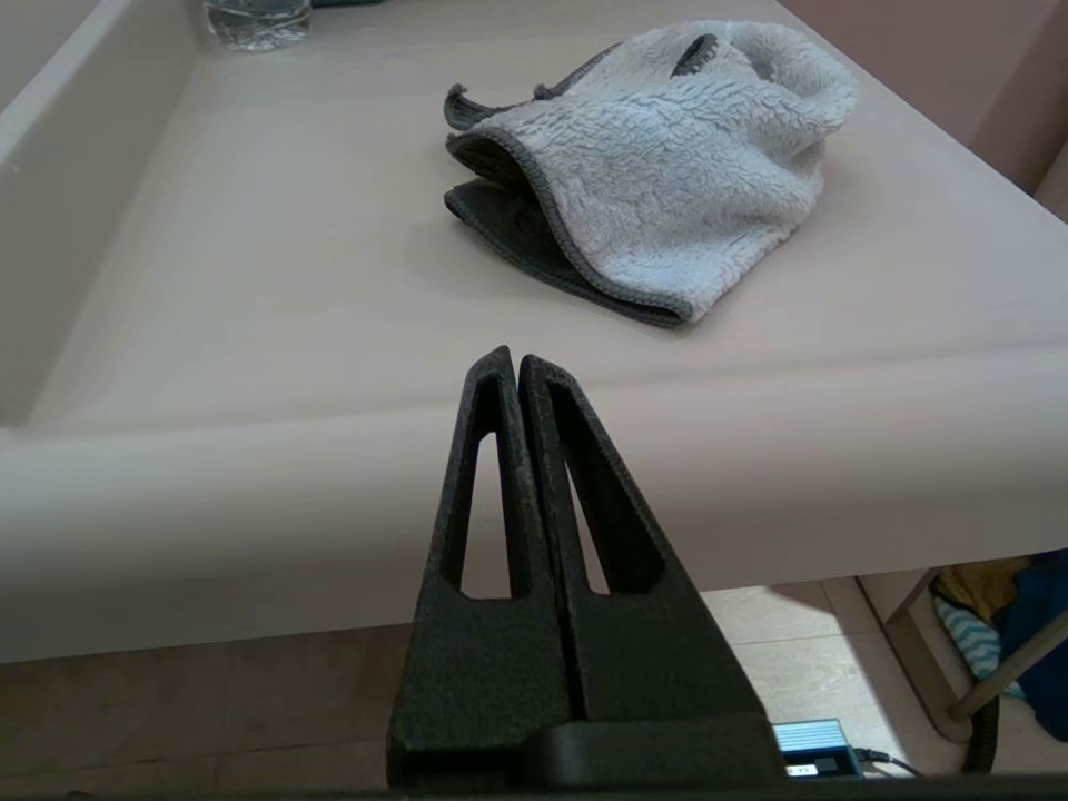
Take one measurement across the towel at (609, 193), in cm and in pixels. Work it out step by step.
Physical span ≈ 13.4 cm
Endpoints: (477, 231), (836, 129)
Span in pixels = sqrt((836 - 477)^2 + (231 - 129)^2) = 373 px
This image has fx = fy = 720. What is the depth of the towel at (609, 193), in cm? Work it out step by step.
Distance from the camera = focal length * physical span / span in pixels = 720 * 13.4 / 373 = 25.9 cm
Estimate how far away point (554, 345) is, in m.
0.237
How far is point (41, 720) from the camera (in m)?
0.928
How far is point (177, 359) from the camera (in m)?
0.240
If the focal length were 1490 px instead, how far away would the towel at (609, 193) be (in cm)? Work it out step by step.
Distance from the camera = focal length * physical span / span in pixels = 1490 * 13.4 / 373 = 53.5 cm
